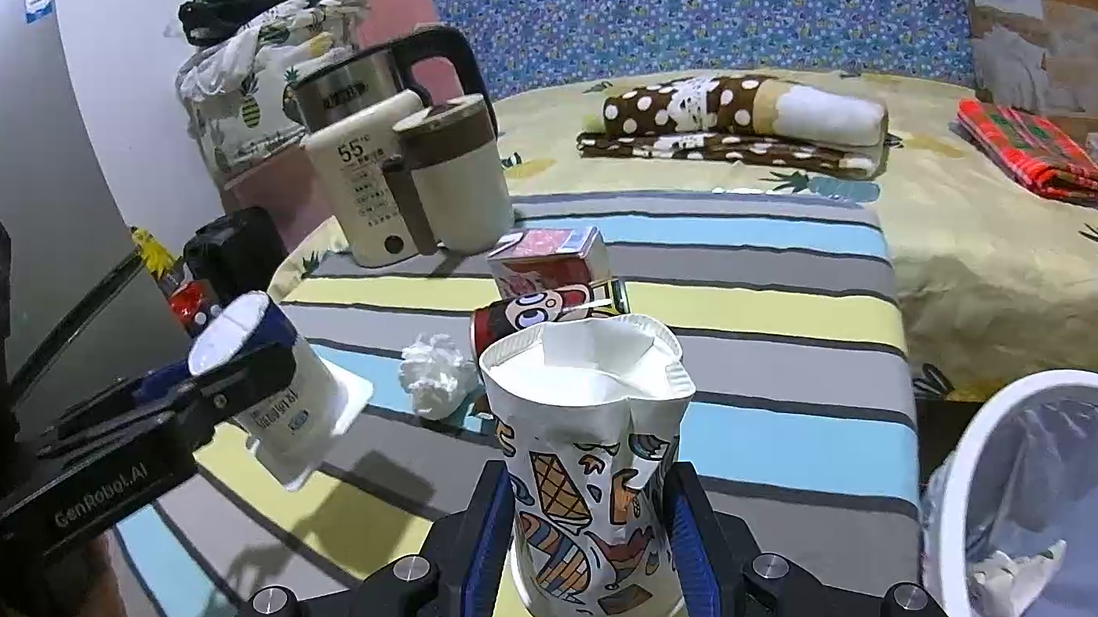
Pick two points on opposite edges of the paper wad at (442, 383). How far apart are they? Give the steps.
Physical span ≈ 4.8 cm
Opposite edges: (420, 335), (456, 412)
Span in pixels = √((456 − 420)² + (412 − 335)²) = 85 px
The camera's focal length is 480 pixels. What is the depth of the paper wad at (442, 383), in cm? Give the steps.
Depth = focal length × physical span ÷ span in pixels = 480 × 4.8 ÷ 85 = 27.1 cm
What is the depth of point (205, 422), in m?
0.12
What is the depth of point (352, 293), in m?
0.43
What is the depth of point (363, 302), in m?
0.41
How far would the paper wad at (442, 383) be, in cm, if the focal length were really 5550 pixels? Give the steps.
Depth = focal length × physical span ÷ span in pixels = 5550 × 4.8 ÷ 85 = 313.4 cm
